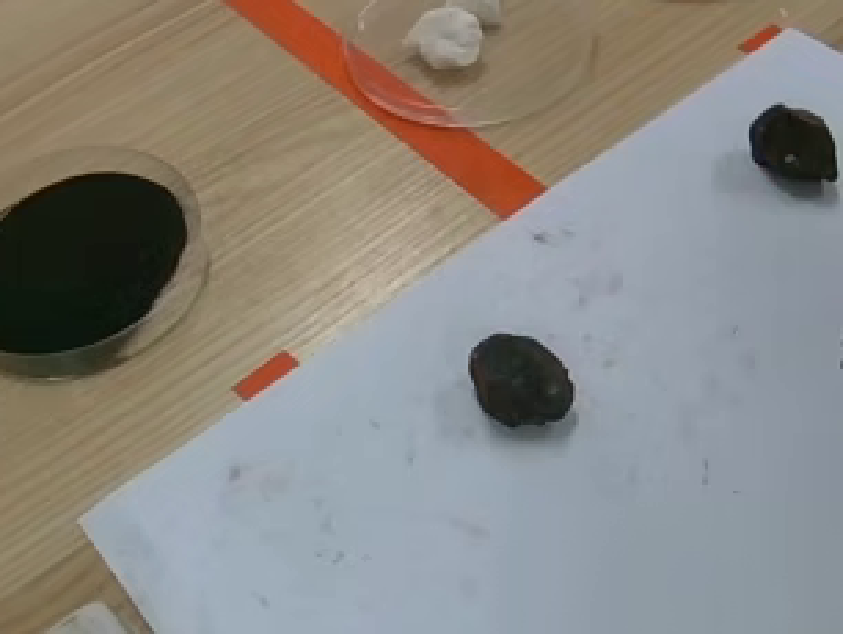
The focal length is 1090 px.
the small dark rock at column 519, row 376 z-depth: 29.4 cm.
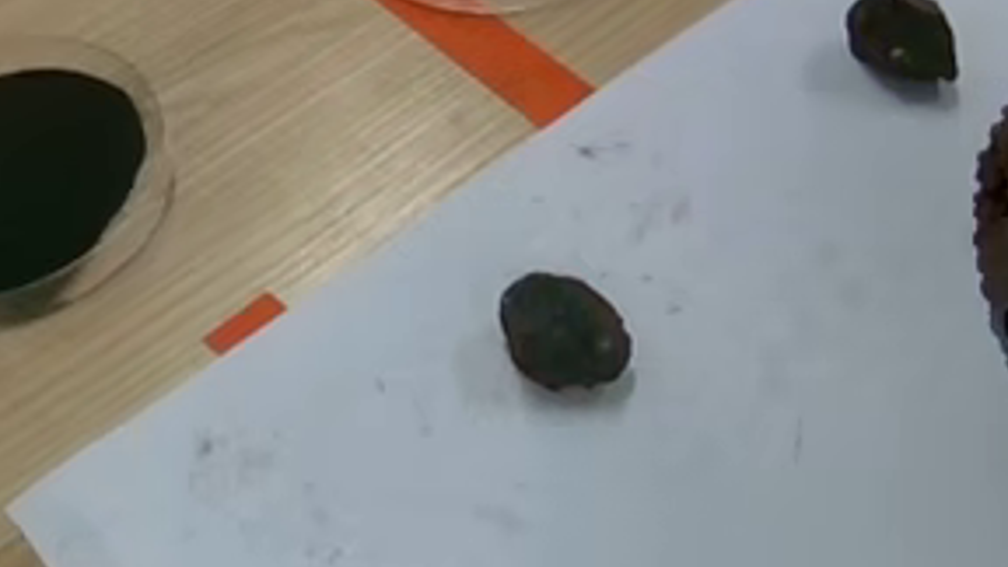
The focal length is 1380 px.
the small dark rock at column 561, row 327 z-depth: 29.8 cm.
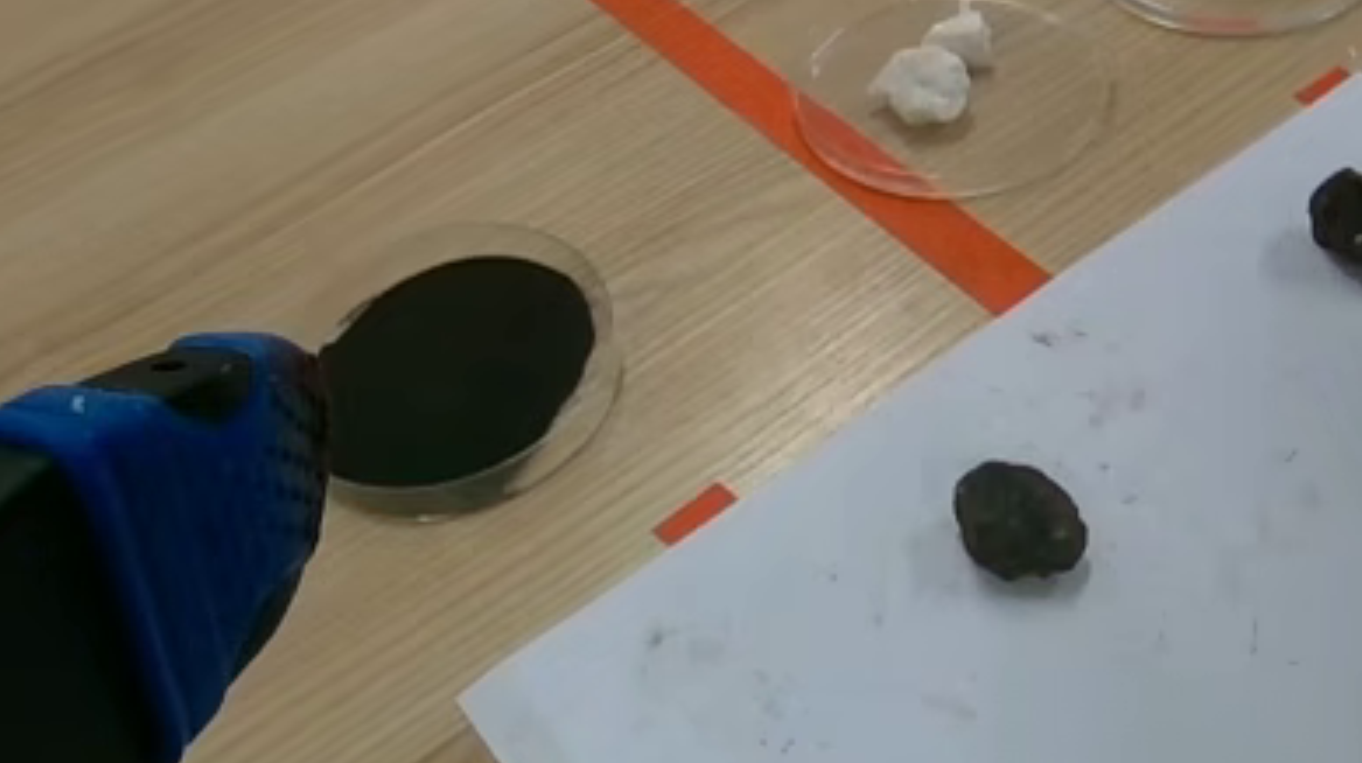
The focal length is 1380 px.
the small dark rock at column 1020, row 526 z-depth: 29.4 cm.
